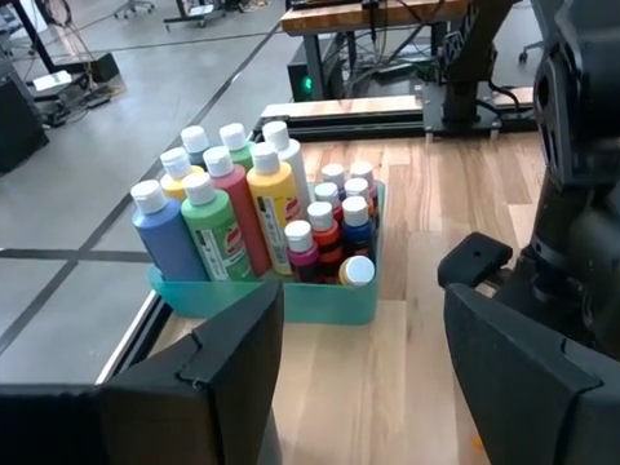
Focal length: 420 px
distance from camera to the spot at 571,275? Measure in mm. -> Somewhere near 253 mm.
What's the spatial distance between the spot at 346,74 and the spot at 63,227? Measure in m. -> Around 1.840 m.
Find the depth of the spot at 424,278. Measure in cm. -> Roughly 47.8 cm from the viewpoint.
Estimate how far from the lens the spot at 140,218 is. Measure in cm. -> It's 41.8 cm away.
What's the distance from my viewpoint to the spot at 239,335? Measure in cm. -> Around 7.5 cm.
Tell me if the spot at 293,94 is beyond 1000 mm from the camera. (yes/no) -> Yes
